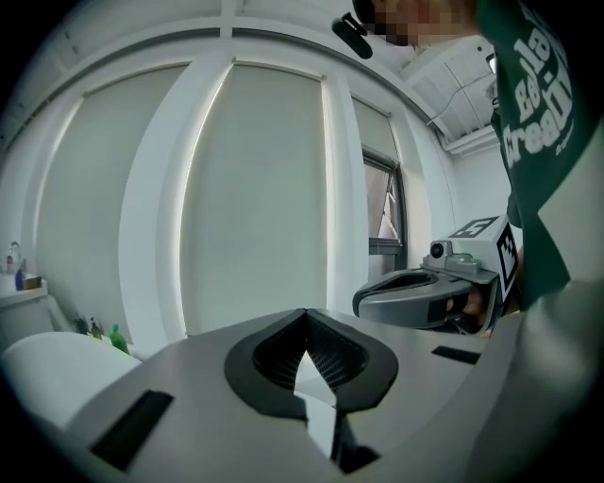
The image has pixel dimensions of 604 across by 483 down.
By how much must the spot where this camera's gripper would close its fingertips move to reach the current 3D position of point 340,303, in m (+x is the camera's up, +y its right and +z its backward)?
(-0.259, 0.179, -0.556)

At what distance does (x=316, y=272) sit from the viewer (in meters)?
0.728

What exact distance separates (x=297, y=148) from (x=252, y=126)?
0.919 feet

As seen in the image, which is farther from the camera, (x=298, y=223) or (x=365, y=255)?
(x=298, y=223)

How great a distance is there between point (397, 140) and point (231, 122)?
138.7 centimetres

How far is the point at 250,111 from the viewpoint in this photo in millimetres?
624

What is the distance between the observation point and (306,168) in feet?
2.380

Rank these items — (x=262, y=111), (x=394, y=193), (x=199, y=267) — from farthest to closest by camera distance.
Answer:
1. (x=394, y=193)
2. (x=262, y=111)
3. (x=199, y=267)

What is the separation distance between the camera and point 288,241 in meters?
0.685

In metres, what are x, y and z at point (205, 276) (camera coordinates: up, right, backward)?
(-0.162, -0.436, -0.558)

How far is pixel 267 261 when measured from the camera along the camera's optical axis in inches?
25.55

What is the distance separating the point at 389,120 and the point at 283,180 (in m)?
1.383

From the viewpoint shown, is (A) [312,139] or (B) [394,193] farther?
(B) [394,193]

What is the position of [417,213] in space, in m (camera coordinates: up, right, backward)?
(0.221, 0.934, -0.967)

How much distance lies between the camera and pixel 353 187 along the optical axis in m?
0.606

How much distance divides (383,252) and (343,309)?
23.78 inches

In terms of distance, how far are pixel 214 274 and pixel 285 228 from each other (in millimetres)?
392

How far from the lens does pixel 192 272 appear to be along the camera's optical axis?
1.774 ft

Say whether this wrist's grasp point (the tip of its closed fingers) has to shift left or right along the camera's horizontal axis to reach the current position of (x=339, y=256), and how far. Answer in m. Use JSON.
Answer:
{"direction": "right", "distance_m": 0.172}

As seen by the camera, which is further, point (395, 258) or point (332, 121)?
point (395, 258)

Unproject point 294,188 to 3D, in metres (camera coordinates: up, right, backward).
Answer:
(0.269, -0.040, -0.702)

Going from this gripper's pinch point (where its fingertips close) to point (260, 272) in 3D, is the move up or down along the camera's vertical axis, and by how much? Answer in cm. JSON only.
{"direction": "down", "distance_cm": 9.2}

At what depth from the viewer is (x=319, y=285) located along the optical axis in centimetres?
73.1

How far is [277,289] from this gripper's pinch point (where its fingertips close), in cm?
59.0

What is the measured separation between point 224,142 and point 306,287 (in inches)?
33.58

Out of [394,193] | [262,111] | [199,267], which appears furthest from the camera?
[394,193]

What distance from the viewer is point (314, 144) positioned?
0.747 m
